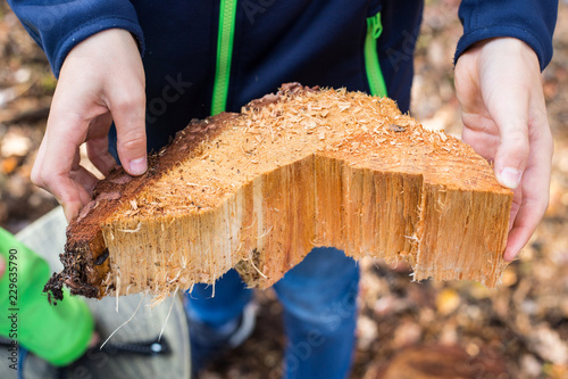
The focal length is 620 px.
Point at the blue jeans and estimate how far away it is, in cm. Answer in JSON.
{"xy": [302, 311], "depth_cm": 75.7}
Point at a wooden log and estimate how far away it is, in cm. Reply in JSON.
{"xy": [291, 199], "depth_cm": 52.5}
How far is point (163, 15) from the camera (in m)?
0.56
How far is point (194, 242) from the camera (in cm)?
49.9
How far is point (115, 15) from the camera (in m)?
0.50
